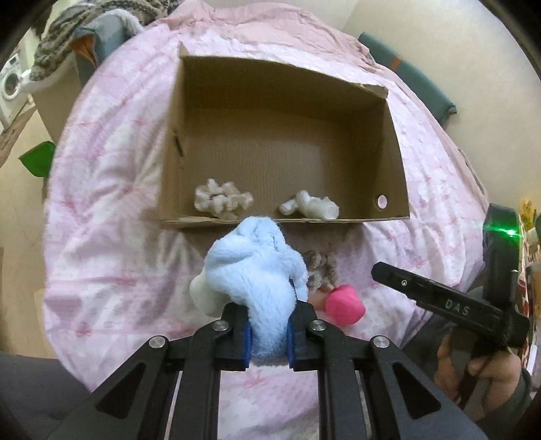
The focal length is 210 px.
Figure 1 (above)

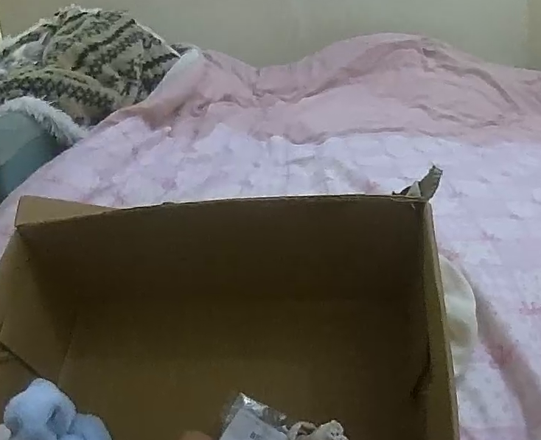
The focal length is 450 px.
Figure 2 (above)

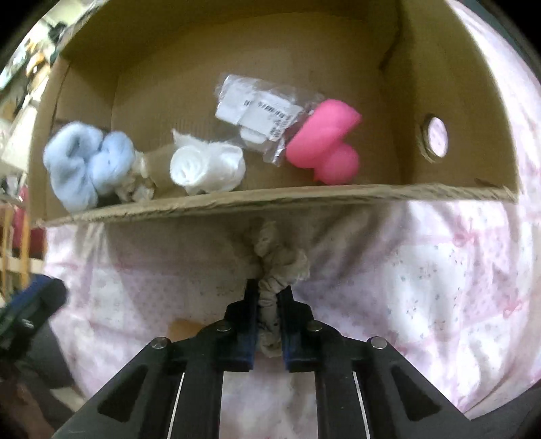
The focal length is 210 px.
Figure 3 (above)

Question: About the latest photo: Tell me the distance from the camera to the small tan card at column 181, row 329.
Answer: 12.8 cm

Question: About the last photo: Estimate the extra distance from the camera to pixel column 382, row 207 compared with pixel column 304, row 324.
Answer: 2.8 cm

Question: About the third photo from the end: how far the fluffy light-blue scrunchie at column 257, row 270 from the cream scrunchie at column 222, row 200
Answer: 15.5 cm

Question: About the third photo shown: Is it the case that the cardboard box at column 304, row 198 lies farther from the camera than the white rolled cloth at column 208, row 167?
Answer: No

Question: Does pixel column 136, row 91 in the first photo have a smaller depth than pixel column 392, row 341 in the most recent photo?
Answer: No

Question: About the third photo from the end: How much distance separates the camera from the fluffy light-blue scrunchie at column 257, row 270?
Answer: 9.7 cm

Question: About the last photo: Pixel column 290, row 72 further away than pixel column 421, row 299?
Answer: Yes

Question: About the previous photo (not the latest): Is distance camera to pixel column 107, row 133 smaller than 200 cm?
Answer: Yes

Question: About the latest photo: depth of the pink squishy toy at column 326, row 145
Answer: 9.4 cm

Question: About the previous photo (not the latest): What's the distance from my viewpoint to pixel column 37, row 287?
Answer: 31.6 cm

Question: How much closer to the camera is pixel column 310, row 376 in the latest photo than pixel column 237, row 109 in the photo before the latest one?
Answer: 104.9 cm

